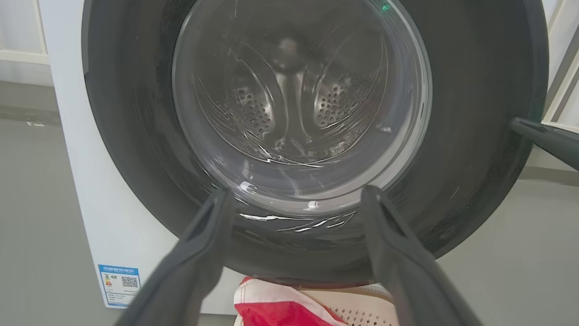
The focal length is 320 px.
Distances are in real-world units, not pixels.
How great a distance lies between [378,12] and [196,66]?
23.7 cm

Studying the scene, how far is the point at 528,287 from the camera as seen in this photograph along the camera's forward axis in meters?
0.824

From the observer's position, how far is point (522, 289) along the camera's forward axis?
0.820 meters

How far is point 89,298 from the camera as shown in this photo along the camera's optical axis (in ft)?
2.122

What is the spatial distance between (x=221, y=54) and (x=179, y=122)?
0.107 m

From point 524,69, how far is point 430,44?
96 mm

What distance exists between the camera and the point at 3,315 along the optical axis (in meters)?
0.593

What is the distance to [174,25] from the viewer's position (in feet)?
1.222

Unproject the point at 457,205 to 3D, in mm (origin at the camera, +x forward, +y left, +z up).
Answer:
(371, -201, -52)

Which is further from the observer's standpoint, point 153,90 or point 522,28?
point 153,90

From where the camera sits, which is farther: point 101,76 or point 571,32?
point 571,32

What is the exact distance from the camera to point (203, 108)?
0.446m

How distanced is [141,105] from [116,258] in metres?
0.301

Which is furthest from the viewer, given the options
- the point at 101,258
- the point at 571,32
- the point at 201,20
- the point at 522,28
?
the point at 571,32

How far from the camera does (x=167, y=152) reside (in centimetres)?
43.0

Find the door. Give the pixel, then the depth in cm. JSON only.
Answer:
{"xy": [140, 81], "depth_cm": 39.4}

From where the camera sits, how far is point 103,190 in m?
0.484

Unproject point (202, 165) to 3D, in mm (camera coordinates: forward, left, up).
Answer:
(456, 123, -5)
